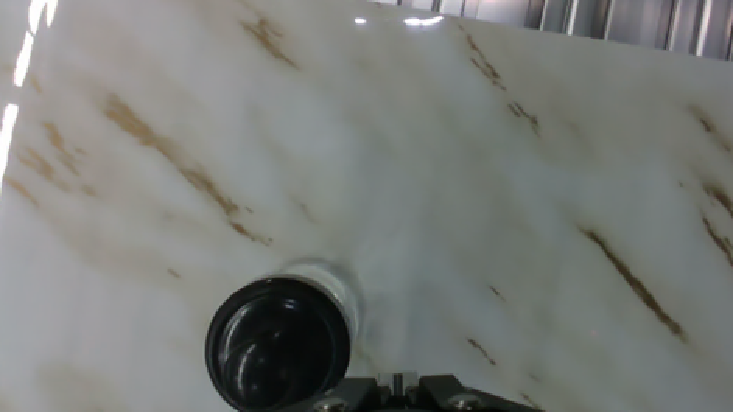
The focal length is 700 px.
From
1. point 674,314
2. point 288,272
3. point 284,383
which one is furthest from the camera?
point 674,314

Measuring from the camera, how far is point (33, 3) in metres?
0.429

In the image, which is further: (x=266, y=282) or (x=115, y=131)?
(x=115, y=131)

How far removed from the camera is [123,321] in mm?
426

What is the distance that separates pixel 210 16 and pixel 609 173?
0.838ft

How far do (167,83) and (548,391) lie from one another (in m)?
0.291

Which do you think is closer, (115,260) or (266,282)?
(266,282)

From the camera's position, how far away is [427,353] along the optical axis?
0.417 m

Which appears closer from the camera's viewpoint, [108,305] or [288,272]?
[288,272]

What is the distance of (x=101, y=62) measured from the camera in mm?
427

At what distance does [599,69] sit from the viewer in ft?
1.352

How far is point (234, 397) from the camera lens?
306 mm

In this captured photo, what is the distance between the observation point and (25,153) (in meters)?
0.429

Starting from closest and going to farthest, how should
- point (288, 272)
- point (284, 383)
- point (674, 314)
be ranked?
point (284, 383), point (288, 272), point (674, 314)

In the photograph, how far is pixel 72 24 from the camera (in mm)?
428

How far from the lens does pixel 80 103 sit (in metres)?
0.427

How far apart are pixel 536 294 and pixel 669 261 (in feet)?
0.270

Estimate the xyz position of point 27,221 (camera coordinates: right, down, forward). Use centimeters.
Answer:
(-19.9, 0.9, 42.9)

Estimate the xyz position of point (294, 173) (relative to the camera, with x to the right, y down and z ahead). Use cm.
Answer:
(-4.2, -2.0, 42.1)

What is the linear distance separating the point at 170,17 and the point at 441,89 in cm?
16.6

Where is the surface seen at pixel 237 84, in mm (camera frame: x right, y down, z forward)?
(-77, -72, 423)

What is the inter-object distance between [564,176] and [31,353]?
0.330m

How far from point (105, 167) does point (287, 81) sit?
0.118m
